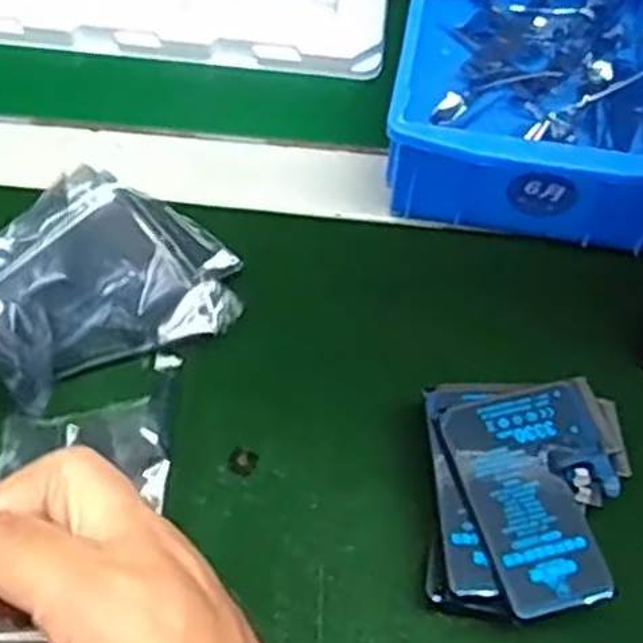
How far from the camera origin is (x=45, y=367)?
0.366 m

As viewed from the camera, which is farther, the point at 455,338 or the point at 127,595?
the point at 455,338

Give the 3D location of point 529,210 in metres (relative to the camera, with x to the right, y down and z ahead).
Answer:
(0.091, -0.049, 0.408)

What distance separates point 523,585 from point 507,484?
3.4 centimetres

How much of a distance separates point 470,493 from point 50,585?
0.506 ft

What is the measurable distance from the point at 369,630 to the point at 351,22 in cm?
31.1

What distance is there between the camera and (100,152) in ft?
1.464

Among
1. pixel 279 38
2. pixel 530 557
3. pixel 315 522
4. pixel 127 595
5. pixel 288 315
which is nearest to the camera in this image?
pixel 127 595

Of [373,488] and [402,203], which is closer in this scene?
[373,488]

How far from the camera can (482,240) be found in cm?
42.5

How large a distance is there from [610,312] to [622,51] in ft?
0.534

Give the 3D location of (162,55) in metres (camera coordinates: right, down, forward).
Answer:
(-0.086, -0.143, 0.484)

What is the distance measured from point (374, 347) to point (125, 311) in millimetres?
106

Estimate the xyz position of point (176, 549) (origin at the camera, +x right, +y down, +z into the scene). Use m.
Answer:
(-0.039, 0.060, 0.248)

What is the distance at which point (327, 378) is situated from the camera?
0.385 meters

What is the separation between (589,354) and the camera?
1.290 feet

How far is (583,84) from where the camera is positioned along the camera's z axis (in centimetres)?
47.7

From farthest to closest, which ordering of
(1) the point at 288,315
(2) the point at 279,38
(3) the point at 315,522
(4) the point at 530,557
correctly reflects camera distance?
(2) the point at 279,38, (1) the point at 288,315, (3) the point at 315,522, (4) the point at 530,557

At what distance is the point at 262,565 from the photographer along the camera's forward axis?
1.123ft

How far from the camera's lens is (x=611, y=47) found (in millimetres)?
486

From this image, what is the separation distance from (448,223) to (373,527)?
0.485 ft

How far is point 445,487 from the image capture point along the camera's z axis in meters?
0.330

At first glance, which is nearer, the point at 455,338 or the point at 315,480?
the point at 315,480
